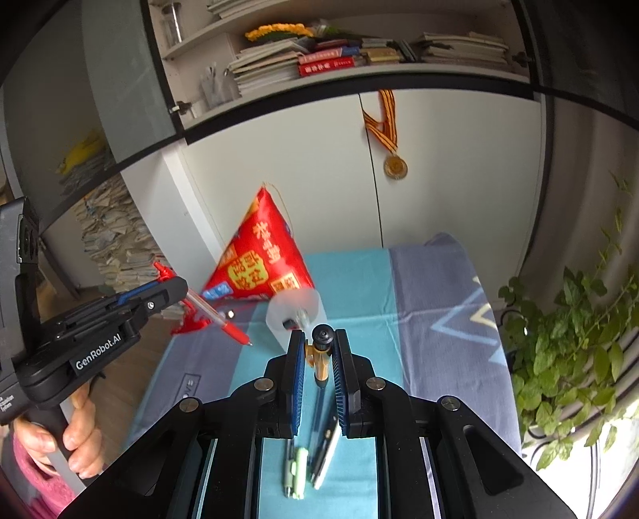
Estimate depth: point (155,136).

47.6 centimeters

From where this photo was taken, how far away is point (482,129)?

43.6 centimeters

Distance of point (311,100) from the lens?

48.4 centimeters

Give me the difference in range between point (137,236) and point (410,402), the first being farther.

81.1 centimeters

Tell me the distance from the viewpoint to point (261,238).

37.5 centimeters

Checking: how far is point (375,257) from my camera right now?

47.7 centimeters

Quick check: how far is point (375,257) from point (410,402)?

42.4 centimeters

